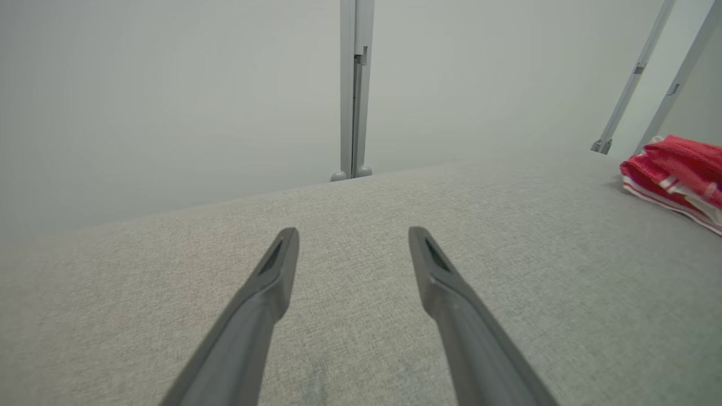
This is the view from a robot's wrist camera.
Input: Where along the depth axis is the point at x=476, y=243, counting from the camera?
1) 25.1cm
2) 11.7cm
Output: 1
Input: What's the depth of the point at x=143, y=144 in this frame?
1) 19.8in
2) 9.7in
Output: 1
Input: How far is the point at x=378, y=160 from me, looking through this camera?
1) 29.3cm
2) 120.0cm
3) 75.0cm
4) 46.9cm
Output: 3
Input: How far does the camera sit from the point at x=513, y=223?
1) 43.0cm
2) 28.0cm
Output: 2
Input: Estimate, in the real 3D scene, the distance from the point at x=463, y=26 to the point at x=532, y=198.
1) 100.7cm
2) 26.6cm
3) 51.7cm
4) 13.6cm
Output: 3
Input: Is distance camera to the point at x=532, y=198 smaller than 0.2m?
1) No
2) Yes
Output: 1
